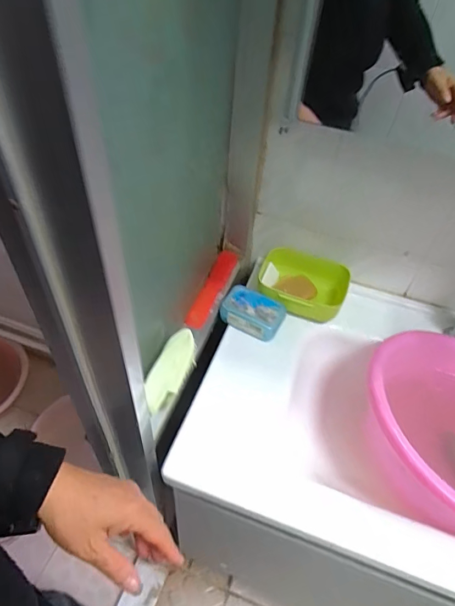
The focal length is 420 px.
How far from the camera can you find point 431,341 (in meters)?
0.780

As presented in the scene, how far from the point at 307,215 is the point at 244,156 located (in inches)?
6.32

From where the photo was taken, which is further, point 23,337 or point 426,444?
point 23,337

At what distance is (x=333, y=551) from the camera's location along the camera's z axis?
1.797 ft

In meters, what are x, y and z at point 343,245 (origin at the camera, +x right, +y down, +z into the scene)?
(0.218, -0.108, 0.783)

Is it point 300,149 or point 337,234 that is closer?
point 300,149

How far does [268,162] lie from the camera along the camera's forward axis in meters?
0.711

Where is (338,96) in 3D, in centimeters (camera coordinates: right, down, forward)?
(29.3, -54.7, 109.9)

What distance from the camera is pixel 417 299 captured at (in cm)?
81.1

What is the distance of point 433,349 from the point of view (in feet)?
2.587

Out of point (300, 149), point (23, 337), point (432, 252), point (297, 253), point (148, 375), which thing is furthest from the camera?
point (23, 337)

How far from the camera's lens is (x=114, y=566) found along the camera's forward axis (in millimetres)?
367

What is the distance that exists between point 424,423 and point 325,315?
354 mm

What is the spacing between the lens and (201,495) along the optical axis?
0.568m

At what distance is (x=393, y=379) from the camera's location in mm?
870

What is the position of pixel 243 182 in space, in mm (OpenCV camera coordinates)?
(28, -219, 754)

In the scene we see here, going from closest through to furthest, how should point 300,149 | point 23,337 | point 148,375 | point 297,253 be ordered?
point 148,375, point 300,149, point 297,253, point 23,337

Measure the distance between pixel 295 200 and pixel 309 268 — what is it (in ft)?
0.441

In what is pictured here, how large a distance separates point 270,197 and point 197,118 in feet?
0.705

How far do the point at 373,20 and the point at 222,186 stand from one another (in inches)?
22.84

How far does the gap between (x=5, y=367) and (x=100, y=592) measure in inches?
31.37

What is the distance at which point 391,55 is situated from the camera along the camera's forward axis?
3.468ft

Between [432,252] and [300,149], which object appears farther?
[432,252]
